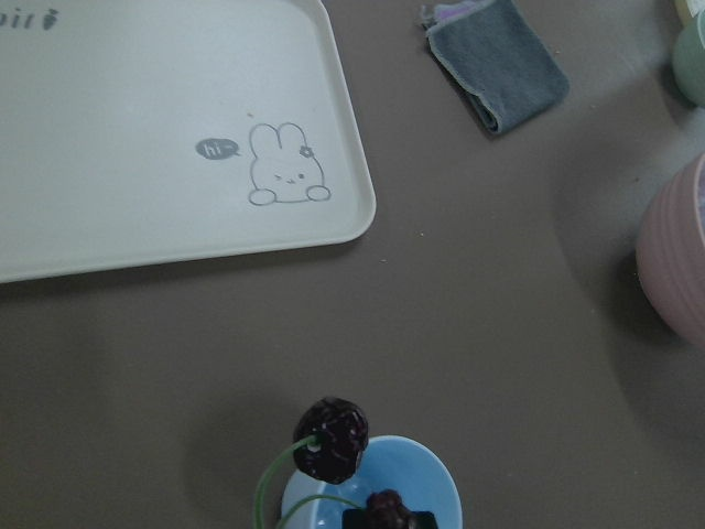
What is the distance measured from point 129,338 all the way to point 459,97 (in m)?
0.335

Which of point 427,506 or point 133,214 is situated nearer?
point 427,506

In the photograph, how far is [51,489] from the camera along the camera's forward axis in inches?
9.91

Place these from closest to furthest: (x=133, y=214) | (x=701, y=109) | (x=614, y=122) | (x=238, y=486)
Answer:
(x=238, y=486) < (x=133, y=214) < (x=614, y=122) < (x=701, y=109)

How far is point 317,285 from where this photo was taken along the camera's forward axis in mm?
343

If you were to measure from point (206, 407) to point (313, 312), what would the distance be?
0.088 metres

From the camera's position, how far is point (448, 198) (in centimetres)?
41.2

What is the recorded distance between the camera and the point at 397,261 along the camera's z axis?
374 mm

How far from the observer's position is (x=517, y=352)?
393 mm

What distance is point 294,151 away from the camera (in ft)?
1.200

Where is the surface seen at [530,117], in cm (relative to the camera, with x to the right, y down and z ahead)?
(16.7, -14.2, 48.3)

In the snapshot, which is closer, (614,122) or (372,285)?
(372,285)

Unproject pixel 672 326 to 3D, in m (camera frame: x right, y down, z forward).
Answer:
(0.281, 0.052, 0.450)

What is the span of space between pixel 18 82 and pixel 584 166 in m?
0.464

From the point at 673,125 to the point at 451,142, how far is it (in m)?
0.324

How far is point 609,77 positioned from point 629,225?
0.179m

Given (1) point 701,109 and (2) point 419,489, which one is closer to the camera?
(2) point 419,489

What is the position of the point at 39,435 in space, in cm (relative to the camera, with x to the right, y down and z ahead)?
(-15.8, 8.5, 25.7)

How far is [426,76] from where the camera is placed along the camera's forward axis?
0.444 metres

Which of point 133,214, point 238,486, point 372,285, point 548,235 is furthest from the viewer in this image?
point 548,235

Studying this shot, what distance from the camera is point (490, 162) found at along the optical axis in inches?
17.46

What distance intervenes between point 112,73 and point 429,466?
30.5 centimetres

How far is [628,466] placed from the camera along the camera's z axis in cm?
40.3
